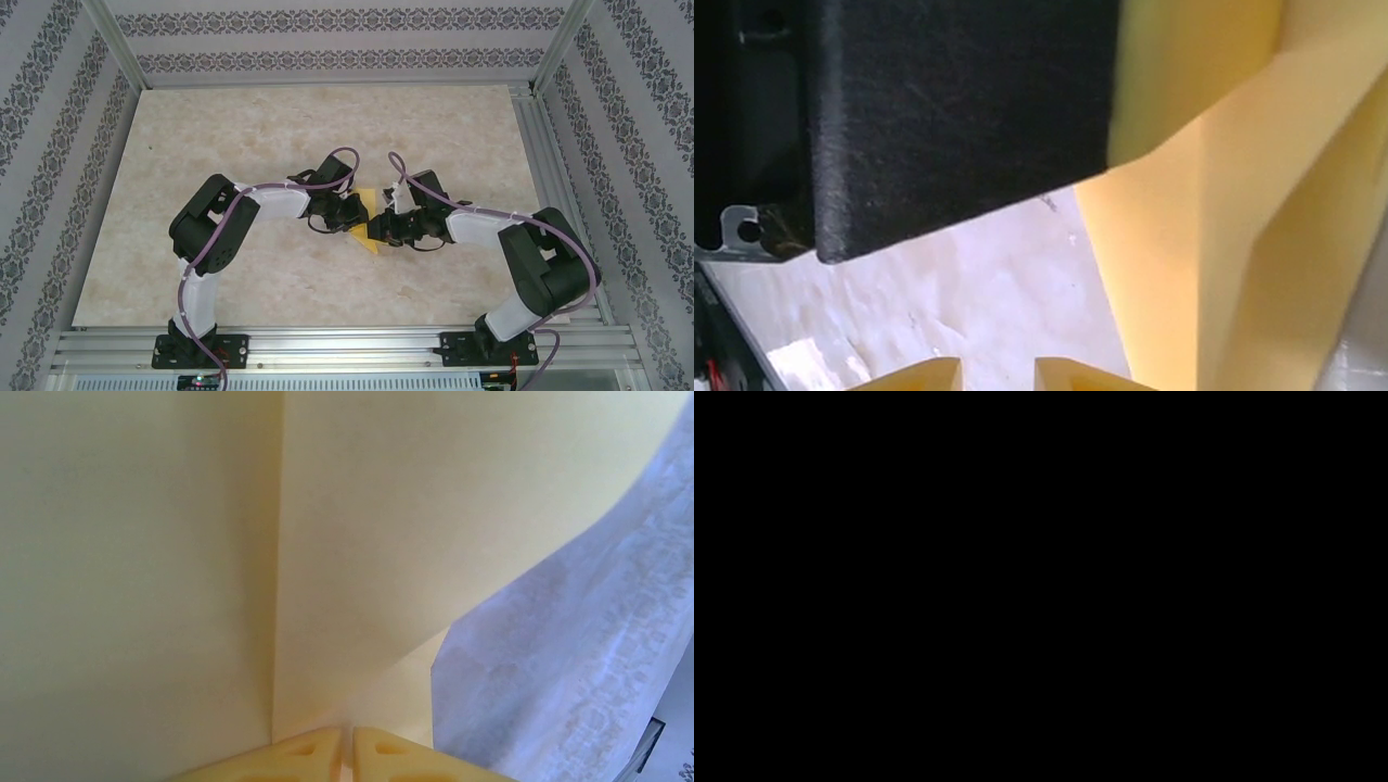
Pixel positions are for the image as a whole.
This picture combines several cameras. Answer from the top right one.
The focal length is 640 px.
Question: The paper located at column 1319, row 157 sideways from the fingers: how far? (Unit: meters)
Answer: 0.048 m right

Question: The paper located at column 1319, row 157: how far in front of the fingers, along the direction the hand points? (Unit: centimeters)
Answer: 1.6 cm

